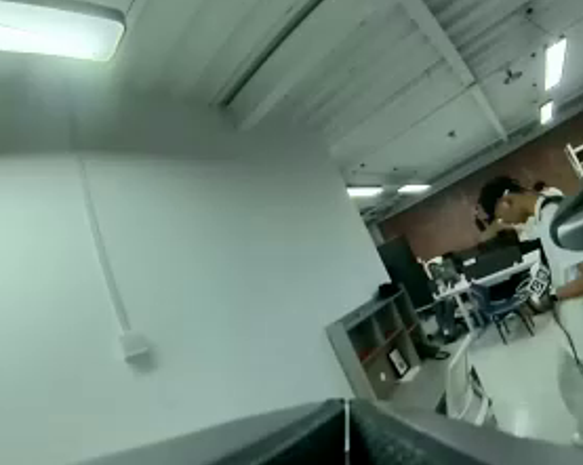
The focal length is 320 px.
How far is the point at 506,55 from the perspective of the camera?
2492 mm

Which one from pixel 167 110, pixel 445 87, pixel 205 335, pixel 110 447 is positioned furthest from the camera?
pixel 445 87

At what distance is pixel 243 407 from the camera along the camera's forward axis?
1258 mm

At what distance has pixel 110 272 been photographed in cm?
117.4

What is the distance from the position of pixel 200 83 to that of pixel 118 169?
723mm

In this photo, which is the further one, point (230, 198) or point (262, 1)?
point (230, 198)

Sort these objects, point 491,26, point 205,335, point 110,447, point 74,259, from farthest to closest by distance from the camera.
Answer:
point 491,26 > point 205,335 > point 74,259 > point 110,447

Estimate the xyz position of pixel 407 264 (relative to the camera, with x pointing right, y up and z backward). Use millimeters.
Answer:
(1027, -283, -2691)

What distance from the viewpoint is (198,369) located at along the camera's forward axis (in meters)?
1.226

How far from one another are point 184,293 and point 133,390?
439mm

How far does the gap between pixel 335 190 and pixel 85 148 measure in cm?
174.7

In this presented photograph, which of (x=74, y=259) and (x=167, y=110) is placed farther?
(x=167, y=110)

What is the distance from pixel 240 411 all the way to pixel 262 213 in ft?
3.467

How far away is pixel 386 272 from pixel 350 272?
48.4cm

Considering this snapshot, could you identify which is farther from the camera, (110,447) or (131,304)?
(131,304)

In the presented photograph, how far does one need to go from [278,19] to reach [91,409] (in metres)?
1.865

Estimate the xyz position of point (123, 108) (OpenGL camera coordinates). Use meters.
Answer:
(-0.859, 0.620, -1.506)

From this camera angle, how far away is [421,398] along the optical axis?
1552 mm

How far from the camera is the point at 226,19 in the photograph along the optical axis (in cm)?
139.2

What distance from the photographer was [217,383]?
1.244 metres

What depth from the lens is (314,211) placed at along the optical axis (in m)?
2.195

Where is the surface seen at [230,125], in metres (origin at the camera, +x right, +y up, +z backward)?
(-0.398, 0.680, -1.994)

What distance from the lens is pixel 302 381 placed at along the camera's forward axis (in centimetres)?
150.6
